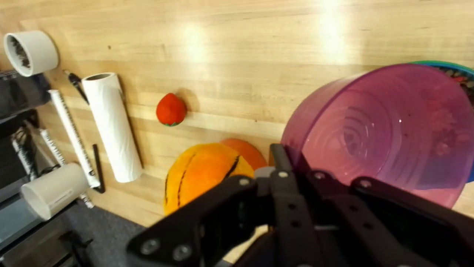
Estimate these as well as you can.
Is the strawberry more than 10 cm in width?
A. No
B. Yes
A
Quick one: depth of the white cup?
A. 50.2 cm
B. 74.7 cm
A
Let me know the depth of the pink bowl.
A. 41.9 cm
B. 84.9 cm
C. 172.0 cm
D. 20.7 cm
D
